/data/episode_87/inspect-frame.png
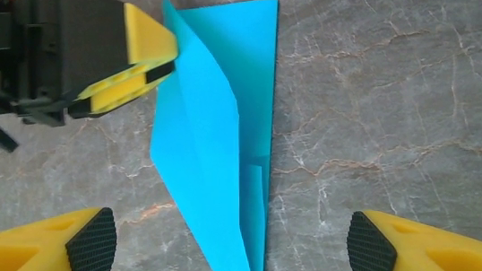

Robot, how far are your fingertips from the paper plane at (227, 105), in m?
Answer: The distance separating the paper plane at (227, 105) from the fingertips is 0.103 meters.
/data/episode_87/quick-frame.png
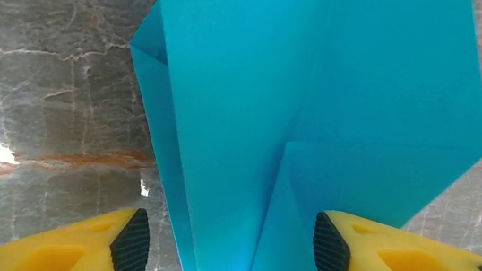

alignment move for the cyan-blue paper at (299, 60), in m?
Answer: Centering the claw on the cyan-blue paper at (299, 60) means moving it 0.019 meters right and 0.037 meters up.
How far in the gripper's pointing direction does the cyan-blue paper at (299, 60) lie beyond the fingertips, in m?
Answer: Measured along the approach axis, the fingertips are short of the cyan-blue paper at (299, 60) by 0.026 meters.
